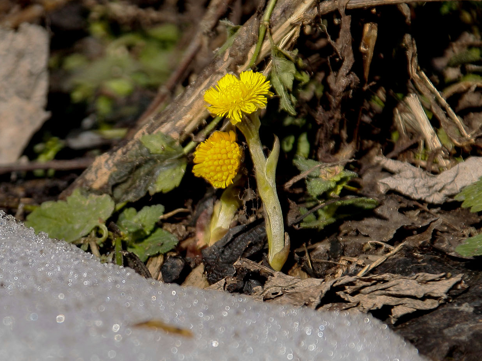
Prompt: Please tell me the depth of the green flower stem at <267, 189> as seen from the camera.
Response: approximately 23.2 centimetres

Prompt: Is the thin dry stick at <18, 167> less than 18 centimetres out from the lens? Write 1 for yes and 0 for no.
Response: 0

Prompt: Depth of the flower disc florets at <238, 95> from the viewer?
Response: approximately 22.0 centimetres

